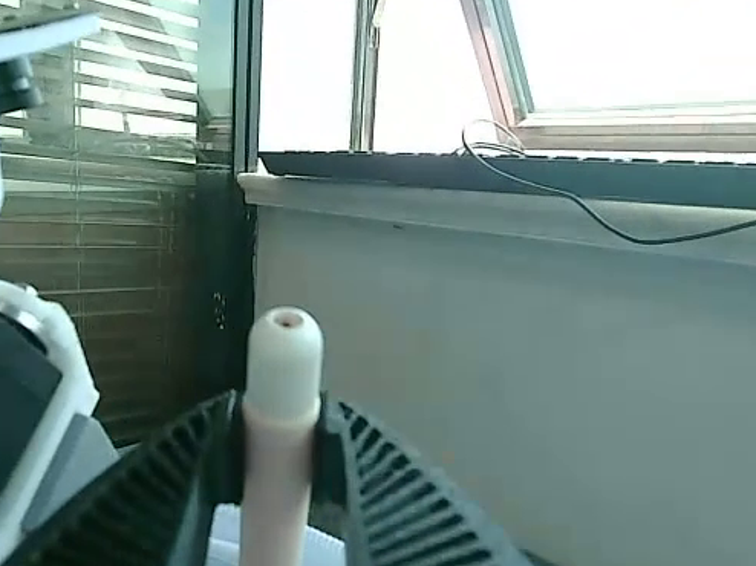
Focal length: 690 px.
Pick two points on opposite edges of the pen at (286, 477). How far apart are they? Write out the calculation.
True size ≈ 1.2 cm
Opposite edges: (244, 475), (311, 479)
Apparent size = √((311 - 244)² + (479 - 475)²) = 67 px
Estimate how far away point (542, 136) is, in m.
0.98
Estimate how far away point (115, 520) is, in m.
0.09
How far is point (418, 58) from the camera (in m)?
0.93
